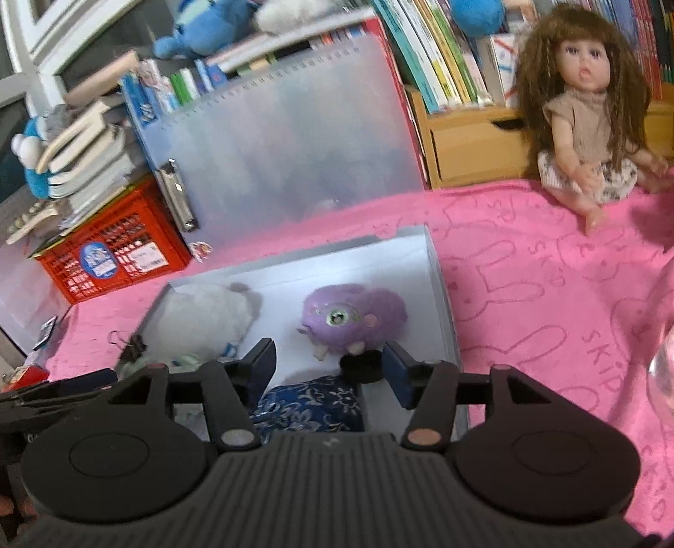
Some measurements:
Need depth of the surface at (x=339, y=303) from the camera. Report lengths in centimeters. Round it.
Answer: Around 23 cm
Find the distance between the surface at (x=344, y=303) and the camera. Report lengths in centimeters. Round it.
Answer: Around 23 cm
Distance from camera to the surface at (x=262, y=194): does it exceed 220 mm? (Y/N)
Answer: Y
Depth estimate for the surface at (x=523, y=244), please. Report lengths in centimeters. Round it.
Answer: Around 26 cm
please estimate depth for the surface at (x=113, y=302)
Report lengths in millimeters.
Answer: Around 445 mm
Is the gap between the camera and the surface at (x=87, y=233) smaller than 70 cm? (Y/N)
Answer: Y
